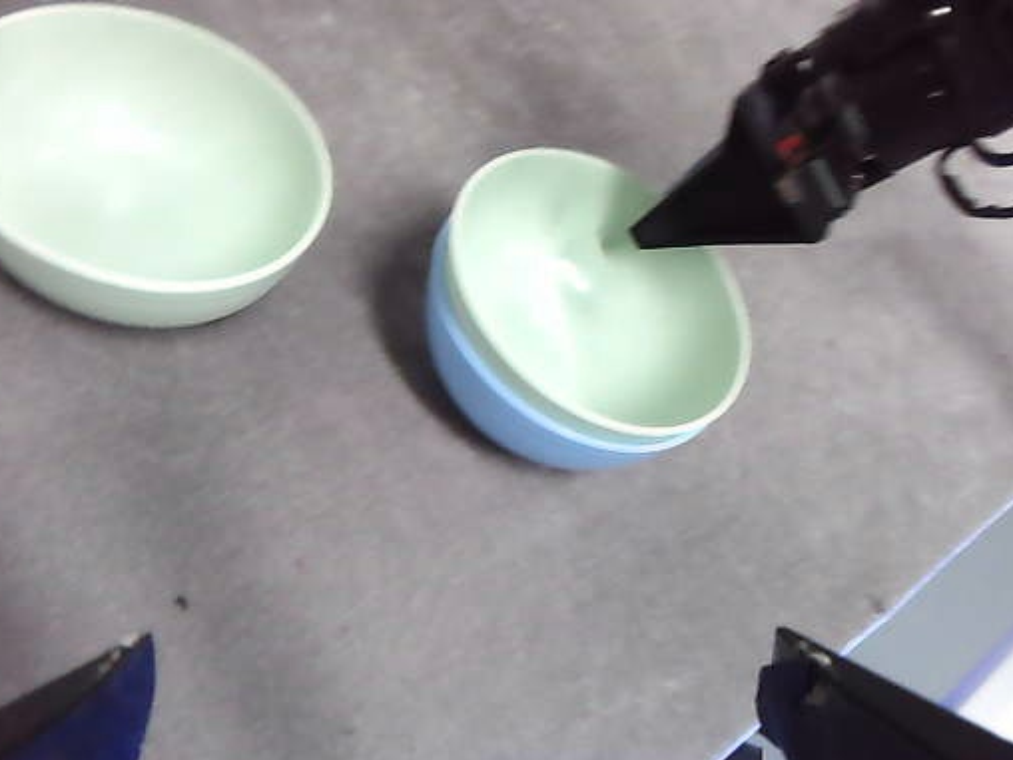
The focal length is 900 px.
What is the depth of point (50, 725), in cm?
10.1
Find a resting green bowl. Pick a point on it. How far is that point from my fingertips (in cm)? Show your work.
Where the fingertips would meet: at (463, 663), depth ~ 13.3 cm
Resting green bowl: at (623, 340), depth ~ 42.9 cm
Ahead = object depth - fingertip depth = 42.9 - 13.3 = 29.6 cm
Right of the fingertips ~ 7.6 cm
Down from the fingertips ~ -9.3 cm
Distance = sqrt(ahead**2 + right**2 + down**2) = sqrt(29.6**2 + 7.6**2 + (-9.3)**2) = 31.9 cm
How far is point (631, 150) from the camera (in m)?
0.542
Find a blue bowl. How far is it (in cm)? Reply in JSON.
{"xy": [481, 393], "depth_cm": 35.4}
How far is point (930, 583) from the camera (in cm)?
47.6
